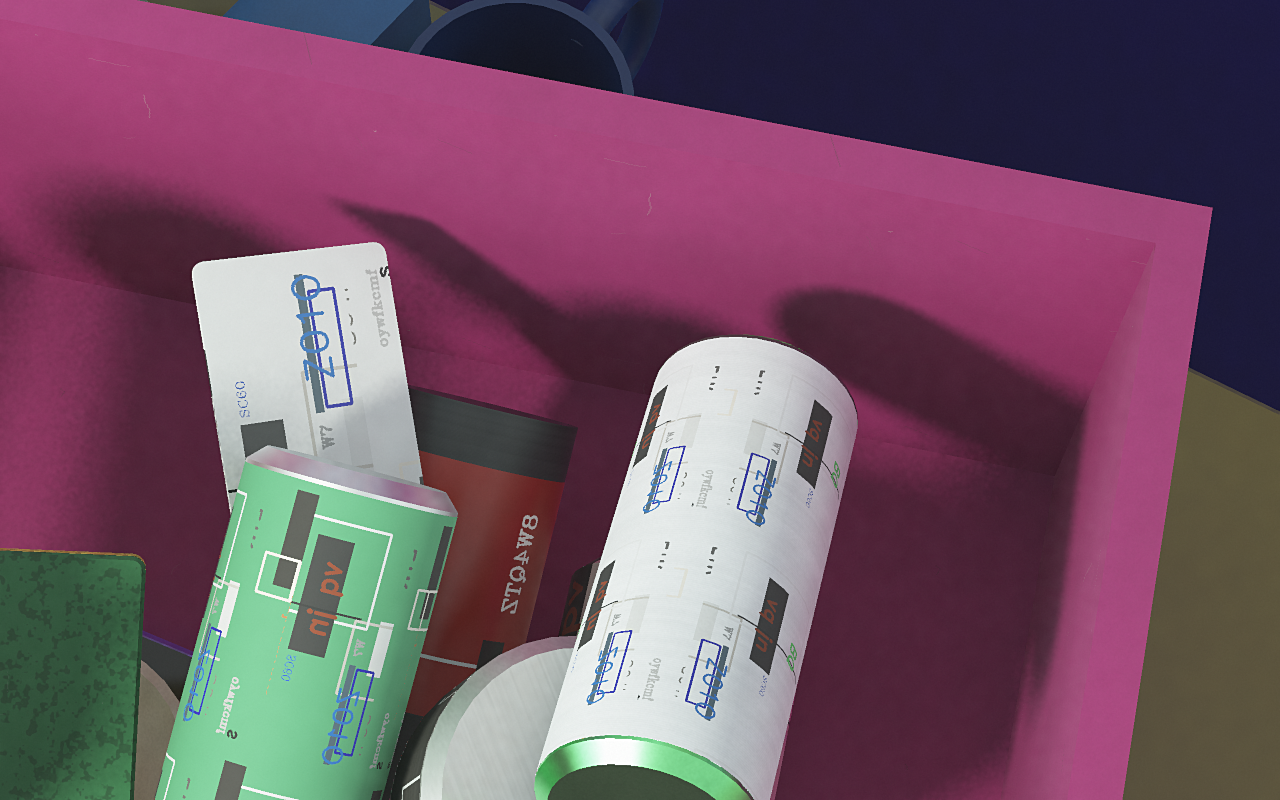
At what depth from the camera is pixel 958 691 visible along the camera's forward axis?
2.693 feet

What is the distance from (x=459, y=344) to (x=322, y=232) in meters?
0.07

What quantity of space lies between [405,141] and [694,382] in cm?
9.5

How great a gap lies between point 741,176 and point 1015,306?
0.09 m

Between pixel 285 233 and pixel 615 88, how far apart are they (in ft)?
0.33

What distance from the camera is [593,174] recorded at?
719 millimetres

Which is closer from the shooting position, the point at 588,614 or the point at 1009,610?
the point at 588,614

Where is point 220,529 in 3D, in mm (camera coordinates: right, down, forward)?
(-121, 37, 836)

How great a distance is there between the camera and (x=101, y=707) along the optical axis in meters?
0.72

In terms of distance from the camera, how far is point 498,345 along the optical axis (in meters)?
0.84

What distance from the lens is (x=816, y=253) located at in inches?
28.92

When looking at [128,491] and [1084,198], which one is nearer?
[1084,198]

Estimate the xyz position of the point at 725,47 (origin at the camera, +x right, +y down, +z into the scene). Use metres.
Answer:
(0.045, -0.185, 1.514)

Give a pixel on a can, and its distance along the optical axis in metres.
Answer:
(706, 580), 0.667 metres

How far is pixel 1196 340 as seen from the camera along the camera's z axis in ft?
5.04

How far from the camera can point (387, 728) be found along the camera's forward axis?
27.17 inches

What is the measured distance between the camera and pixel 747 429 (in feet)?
2.29

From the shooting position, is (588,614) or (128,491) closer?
(588,614)
